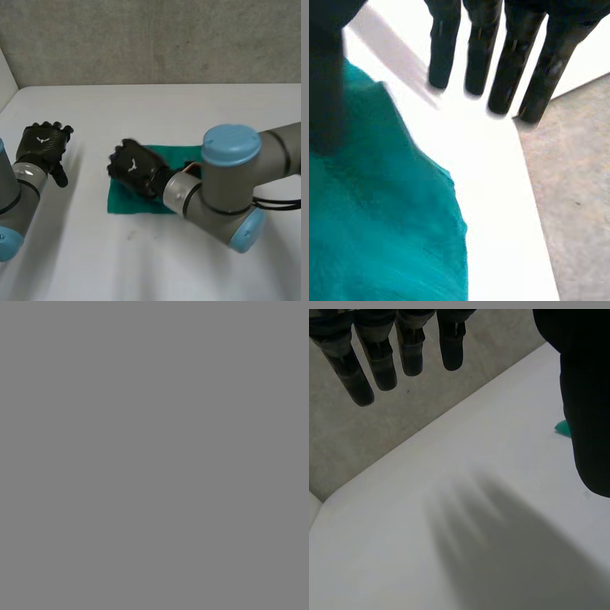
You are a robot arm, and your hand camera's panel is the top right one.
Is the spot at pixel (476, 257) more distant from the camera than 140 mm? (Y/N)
Y.
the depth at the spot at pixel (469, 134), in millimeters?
462 mm.
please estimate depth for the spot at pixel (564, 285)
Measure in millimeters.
551 mm.
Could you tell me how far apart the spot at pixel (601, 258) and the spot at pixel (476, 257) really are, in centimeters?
37.2 cm.
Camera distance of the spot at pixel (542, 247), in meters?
0.579 m.
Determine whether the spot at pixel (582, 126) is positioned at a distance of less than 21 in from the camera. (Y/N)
N.
